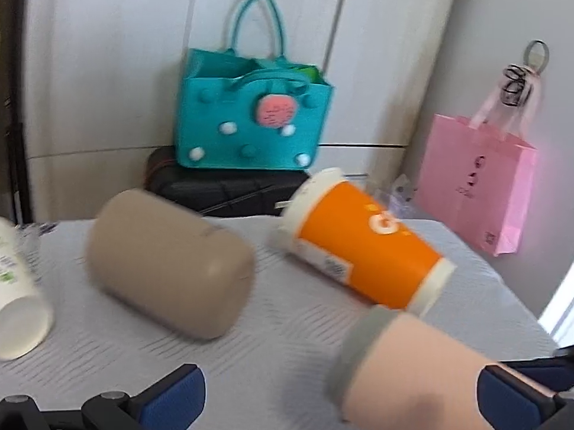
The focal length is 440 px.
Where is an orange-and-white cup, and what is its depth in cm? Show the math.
Position in the image: (332, 225)
Opposite edges: (295, 194), (430, 306)
Apparent size = √((430 - 295)² + (306 - 194)²) = 175 px
Actual size ≈ 13.9 cm
Distance from the camera = focal length · actual size / apparent size = 440 · 13.9 / 175 = 34.9 cm
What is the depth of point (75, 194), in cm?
87.9
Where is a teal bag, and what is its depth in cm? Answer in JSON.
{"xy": [247, 113], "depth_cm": 77.7}
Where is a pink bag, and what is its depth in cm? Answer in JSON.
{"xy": [477, 169], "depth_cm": 98.2}
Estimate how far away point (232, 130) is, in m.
0.79
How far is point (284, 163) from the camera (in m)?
0.90
